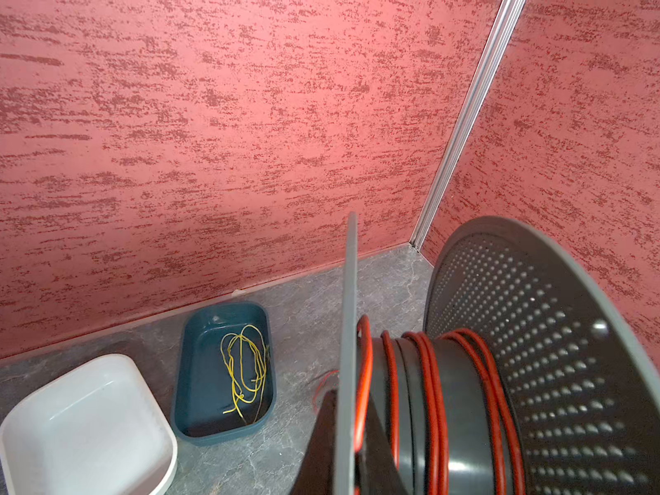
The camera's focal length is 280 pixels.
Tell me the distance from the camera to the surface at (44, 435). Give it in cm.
about 47.3 centimeters
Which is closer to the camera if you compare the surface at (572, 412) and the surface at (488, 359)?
the surface at (572, 412)
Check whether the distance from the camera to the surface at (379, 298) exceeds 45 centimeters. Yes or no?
yes
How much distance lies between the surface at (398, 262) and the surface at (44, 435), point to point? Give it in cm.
about 83.5 centimeters
